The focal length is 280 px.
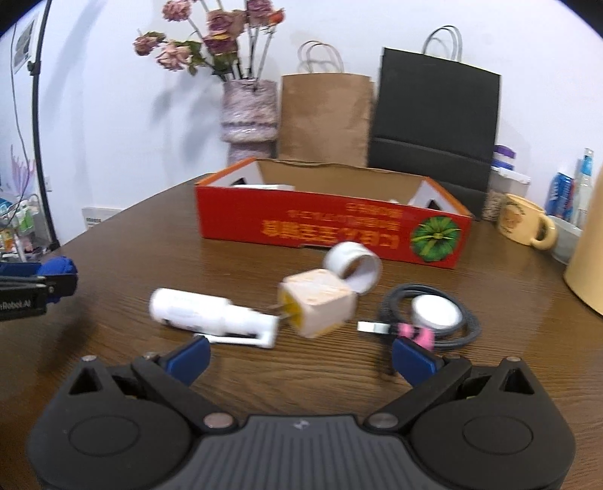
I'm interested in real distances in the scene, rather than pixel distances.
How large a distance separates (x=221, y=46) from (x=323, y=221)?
0.426 m

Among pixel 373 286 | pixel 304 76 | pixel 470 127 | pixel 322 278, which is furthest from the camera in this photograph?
pixel 304 76

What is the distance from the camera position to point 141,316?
0.208m

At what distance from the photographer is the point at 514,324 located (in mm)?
218

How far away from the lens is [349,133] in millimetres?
529

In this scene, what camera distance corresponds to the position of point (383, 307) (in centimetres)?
21.5

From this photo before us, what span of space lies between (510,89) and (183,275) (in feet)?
2.498

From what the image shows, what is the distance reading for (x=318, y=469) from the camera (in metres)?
0.040

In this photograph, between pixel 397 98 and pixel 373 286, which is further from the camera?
pixel 397 98

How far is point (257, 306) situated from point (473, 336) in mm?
177

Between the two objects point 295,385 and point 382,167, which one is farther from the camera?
point 382,167

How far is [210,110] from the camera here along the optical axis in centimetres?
63.8

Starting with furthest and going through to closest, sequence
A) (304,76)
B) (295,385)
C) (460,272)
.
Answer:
(304,76)
(460,272)
(295,385)

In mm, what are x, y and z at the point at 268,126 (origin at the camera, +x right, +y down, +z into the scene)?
(-74, -316, 546)

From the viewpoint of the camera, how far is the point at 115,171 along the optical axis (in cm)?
81.2

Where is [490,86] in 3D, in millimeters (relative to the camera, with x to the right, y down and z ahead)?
(361, -356, 357)

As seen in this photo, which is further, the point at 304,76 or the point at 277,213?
the point at 304,76

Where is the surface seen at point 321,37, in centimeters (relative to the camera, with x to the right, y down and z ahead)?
(4.3, -54.7, 48.1)

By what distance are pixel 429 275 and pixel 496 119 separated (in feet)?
1.283

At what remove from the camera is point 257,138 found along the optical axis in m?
0.541

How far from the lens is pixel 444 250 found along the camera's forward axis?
0.292 m

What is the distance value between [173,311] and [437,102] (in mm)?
544

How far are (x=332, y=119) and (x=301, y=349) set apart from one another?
505 mm
